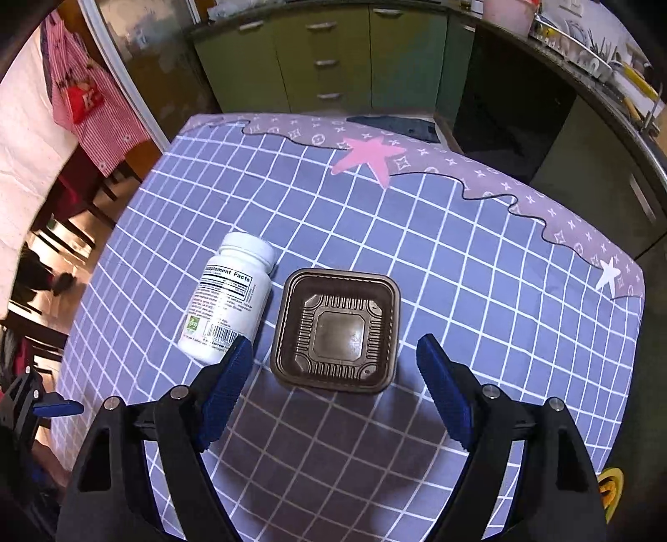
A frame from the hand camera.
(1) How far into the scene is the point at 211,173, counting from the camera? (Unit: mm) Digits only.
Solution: 228
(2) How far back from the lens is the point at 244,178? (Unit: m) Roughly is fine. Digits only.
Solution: 0.22
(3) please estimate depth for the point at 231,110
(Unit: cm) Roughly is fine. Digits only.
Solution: 121
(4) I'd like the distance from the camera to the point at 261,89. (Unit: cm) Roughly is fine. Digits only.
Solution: 110
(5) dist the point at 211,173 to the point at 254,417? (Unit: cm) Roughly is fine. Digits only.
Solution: 23
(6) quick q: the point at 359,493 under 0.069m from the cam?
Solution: no
